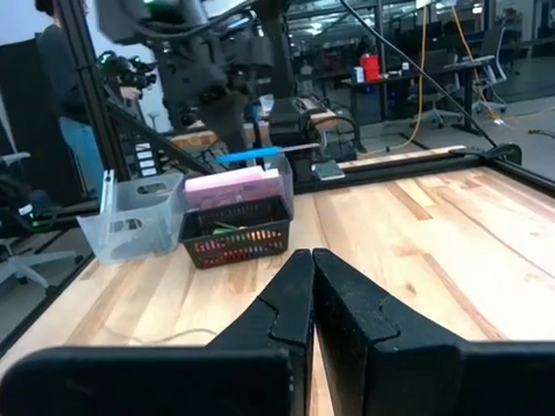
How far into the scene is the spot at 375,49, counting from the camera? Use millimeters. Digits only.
4025

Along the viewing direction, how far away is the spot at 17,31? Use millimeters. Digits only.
3333

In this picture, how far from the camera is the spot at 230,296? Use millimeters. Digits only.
448

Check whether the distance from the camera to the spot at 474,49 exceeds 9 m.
nope

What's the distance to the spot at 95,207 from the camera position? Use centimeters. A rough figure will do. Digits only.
83

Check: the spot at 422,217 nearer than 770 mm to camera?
yep

